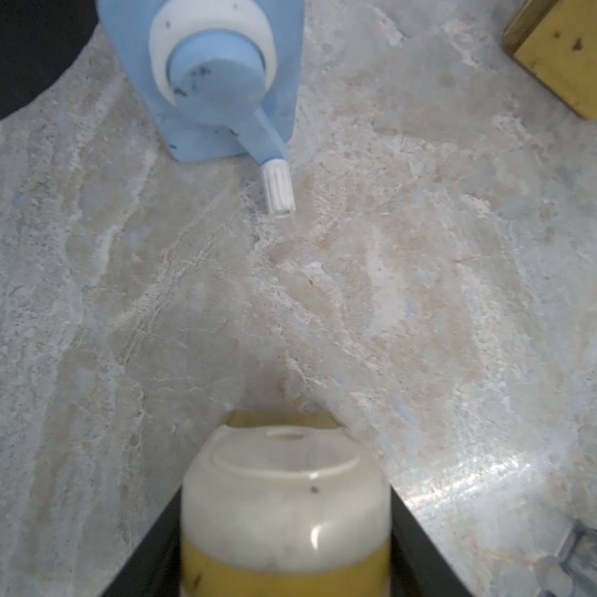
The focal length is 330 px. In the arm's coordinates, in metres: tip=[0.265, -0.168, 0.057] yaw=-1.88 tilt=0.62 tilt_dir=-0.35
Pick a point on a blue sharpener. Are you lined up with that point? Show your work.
Blue sharpener: at (222, 78)
Where the gripper would land if lowered straight down: (285, 492)
Error right in the picture ≈ -0.017 m
Error up in the picture ≈ 0.105 m
Picture right, in the arm's axes = (cos(yaw), sin(yaw)) = (cos(-1.88), sin(-1.88)) = (-0.304, -0.953)
Picture up, in the arm's axes = (-sin(yaw), cos(yaw)) = (0.953, -0.304)
Move = error right × picture right + error up × picture up = -0.017 × (-0.304, -0.953) + 0.105 × (0.953, -0.304) = (0.105, -0.016) m
Target = tip + move = (0.265, -0.168) + (0.105, -0.016) = (0.370, -0.184) m
Length of the move = √(0.105² + (-0.016)²) = 0.106 m
Lined up (within 0.02 m)? 0.106 ≥ 0.02, so no
